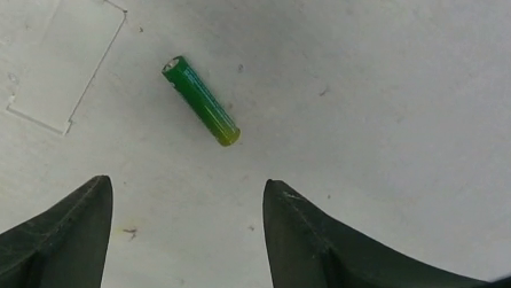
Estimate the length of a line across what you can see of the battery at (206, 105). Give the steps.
Physical size ≈ 4.4 cm
Edge pixels: (169, 61), (235, 140)
Size in the image = √((235 − 169)² + (140 − 61)²) = 103 px
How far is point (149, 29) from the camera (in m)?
0.173
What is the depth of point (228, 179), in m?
0.213
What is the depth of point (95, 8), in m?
0.167
